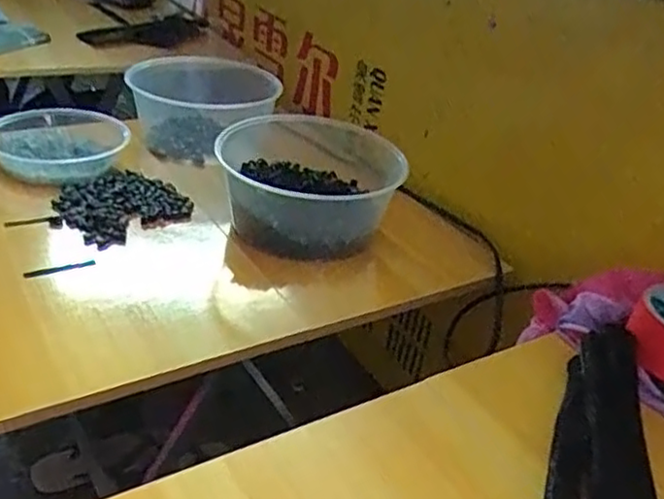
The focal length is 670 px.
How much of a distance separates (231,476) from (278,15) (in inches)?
39.07

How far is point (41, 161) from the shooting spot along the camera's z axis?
2.934ft

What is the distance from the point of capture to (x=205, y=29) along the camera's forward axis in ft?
5.173

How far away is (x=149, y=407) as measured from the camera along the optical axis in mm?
1147

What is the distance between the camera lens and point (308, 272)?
0.810 meters

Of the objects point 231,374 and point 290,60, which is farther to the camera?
point 290,60

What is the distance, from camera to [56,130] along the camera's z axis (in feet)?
3.430

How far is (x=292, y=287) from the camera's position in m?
0.811

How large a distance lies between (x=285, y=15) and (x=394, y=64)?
31.8 centimetres

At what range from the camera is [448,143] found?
1071 mm

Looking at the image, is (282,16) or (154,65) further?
(282,16)

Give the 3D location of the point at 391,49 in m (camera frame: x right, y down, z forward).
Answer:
(0.092, -0.307, 1.046)

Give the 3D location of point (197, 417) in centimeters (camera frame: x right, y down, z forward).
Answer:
(-19.6, 24.5, 96.8)

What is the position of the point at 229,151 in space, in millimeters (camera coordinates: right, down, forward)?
(-134, -127, 880)

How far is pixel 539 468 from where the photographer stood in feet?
1.602

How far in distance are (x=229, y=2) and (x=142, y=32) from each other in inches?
9.48

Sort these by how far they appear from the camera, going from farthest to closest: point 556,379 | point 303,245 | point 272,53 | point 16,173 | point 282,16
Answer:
point 272,53
point 282,16
point 16,173
point 303,245
point 556,379

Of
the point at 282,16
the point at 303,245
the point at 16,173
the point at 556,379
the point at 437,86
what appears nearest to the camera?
the point at 556,379

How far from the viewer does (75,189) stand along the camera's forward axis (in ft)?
2.877

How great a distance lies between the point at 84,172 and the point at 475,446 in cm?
66.3

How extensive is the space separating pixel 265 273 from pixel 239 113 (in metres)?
0.281

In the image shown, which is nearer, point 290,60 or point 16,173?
point 16,173

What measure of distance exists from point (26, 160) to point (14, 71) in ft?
1.069
